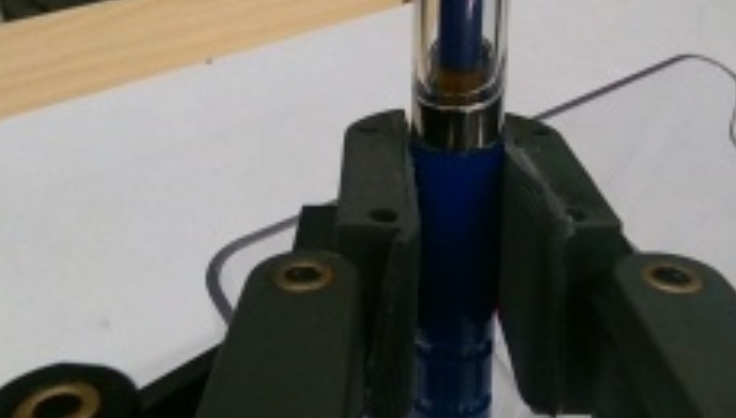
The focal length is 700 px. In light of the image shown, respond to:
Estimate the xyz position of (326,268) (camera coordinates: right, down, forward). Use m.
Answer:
(-0.004, 0.006, 0.074)

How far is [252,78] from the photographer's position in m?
0.304

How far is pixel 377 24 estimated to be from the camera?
336 mm

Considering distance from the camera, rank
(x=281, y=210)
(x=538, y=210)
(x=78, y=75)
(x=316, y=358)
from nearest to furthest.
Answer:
(x=316, y=358) → (x=538, y=210) → (x=281, y=210) → (x=78, y=75)

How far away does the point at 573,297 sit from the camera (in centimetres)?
8.1

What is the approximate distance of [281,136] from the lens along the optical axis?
0.281 m

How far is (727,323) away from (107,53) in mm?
329

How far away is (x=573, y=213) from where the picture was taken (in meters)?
0.083

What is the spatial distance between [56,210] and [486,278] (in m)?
0.194

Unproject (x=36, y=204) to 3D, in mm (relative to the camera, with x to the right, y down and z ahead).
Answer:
(-116, -2, 250)

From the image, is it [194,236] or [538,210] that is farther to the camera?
[194,236]

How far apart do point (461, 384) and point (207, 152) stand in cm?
19.0

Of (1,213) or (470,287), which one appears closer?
(470,287)

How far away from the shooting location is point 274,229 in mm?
250

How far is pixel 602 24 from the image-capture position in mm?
351

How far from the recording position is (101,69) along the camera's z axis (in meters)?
0.331

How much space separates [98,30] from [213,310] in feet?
0.642

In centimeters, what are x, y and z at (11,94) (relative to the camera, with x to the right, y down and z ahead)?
(-15.9, -5.1, 31.5)

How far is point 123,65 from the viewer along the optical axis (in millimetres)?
334

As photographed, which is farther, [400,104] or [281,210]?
[400,104]

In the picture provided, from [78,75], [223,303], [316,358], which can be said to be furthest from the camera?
[78,75]

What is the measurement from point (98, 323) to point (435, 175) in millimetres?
159

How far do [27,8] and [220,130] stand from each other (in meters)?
1.341
